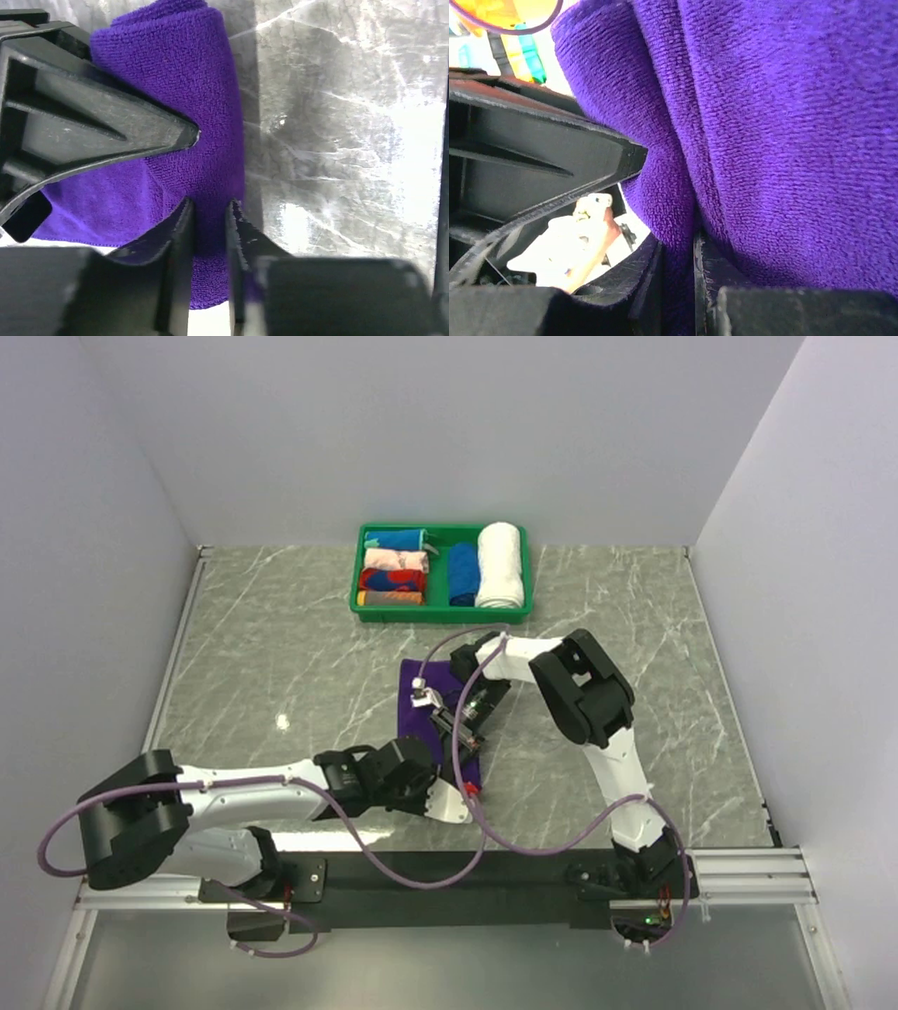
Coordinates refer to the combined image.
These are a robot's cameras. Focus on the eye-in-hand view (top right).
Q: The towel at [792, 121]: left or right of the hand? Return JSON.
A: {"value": "right"}
